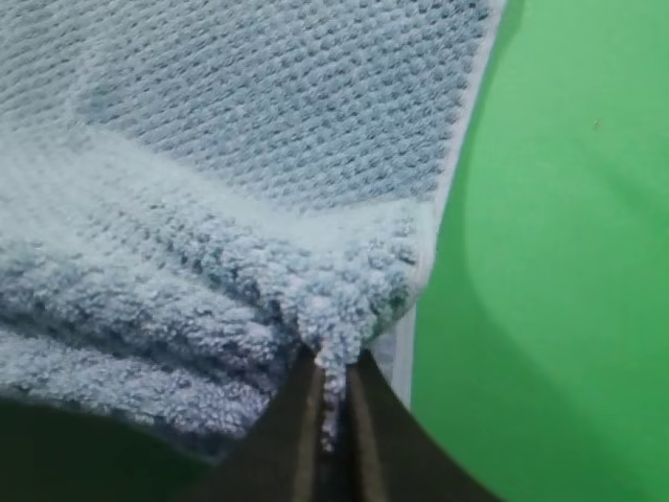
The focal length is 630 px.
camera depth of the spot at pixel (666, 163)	28.1 centimetres
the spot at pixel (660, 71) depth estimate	28.5 centimetres
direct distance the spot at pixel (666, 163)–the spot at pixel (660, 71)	4.2 centimetres
